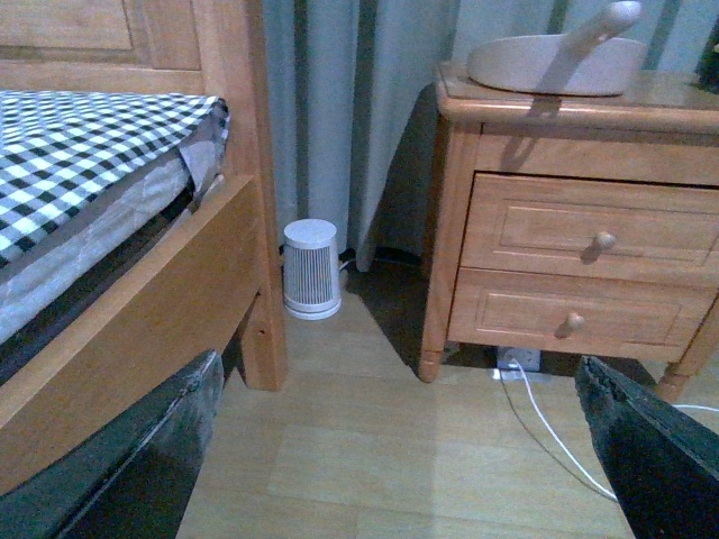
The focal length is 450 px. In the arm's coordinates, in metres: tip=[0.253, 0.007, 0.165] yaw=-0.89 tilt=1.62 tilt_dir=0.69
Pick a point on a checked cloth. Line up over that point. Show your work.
Checked cloth: at (69, 143)
Going straight down, the gripper lands: below the image
Gap right in the image ~ -0.235 m
Gap up in the image ~ 0.273 m
Image right, in the arm's axes = (cos(yaw), sin(yaw)) = (cos(-0.89), sin(-0.89)) = (0.629, -0.777)
Image up, in the arm's axes = (-sin(yaw), cos(yaw)) = (0.777, 0.629)
Move = gap right * image right + gap up * image up = -0.235 * (0.629, -0.777) + 0.273 * (0.777, 0.629) = (0.064, 0.354) m
New position = tip + move = (0.253, 0.007) + (0.064, 0.354) = (0.317, 0.361) m
Distance to move = sqrt(0.064**2 + 0.354**2) = 0.360 m
Lined up before the move (within 0.02 m)? 0.360 >= 0.02, so no
